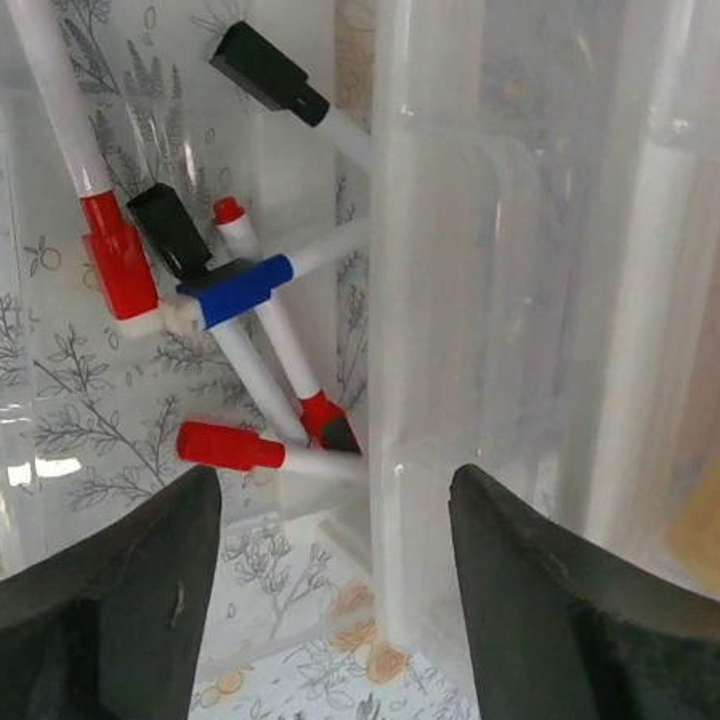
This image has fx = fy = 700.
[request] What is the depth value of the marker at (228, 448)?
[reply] I'd say 0.238 m.
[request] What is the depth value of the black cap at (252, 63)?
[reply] I'd say 0.184 m.
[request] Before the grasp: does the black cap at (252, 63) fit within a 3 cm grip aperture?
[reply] Yes
